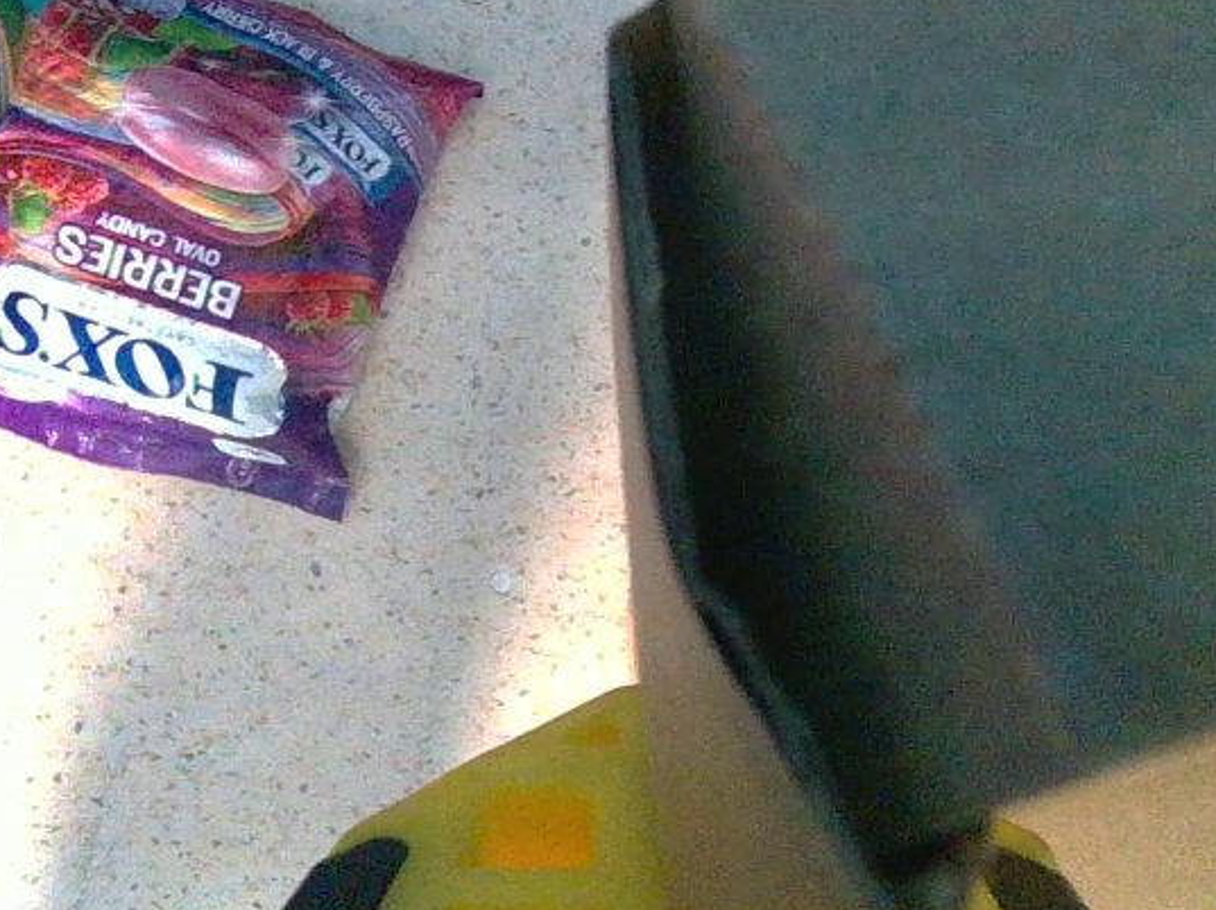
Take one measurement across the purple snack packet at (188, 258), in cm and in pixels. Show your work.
Real span ~ 15.7 cm
Opposite edges: (116, 465), (278, 6)
Span in pixels = sqrt((278 - 116)**2 + (465 - 6)**2) = 487 px
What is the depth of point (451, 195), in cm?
30.6
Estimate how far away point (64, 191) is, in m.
0.254
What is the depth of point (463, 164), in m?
0.306
